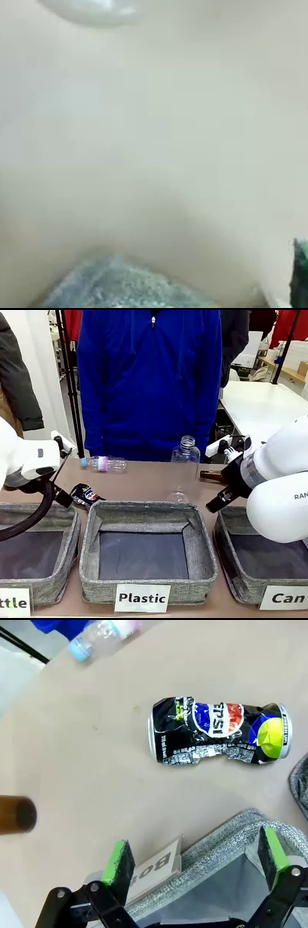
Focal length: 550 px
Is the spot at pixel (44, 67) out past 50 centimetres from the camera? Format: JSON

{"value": false}

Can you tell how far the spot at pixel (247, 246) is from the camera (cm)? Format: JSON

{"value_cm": 27}

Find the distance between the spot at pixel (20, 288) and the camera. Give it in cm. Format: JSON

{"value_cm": 25}

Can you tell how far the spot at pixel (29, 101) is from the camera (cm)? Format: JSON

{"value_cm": 25}

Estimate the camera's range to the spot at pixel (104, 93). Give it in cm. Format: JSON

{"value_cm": 26}

